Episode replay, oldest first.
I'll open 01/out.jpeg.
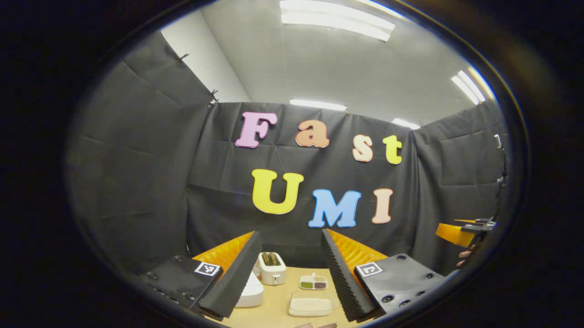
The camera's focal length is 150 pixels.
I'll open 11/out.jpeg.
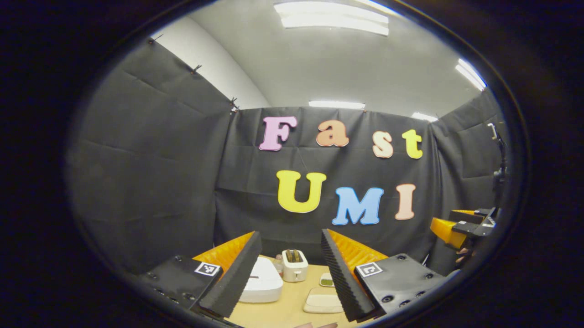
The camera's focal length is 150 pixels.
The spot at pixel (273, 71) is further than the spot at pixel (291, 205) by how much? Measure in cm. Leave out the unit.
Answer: 110.7
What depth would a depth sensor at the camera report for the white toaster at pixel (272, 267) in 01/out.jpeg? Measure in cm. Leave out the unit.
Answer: 55.9
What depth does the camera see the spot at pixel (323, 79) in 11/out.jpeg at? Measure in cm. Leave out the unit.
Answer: 209.6
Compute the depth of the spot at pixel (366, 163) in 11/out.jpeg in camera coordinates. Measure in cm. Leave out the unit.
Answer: 89.4
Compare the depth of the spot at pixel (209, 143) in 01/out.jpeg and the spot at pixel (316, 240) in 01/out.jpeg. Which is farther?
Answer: spot at pixel (209, 143) in 01/out.jpeg
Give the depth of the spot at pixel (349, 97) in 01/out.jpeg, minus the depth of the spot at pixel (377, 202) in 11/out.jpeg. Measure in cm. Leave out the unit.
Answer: 161.2
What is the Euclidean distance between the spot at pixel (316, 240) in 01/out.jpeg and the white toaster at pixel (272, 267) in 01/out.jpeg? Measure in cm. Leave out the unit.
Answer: 36.2
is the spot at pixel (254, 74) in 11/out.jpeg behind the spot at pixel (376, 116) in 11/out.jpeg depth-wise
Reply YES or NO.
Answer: YES.
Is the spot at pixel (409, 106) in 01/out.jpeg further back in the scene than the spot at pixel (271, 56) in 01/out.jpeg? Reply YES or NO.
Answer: YES.
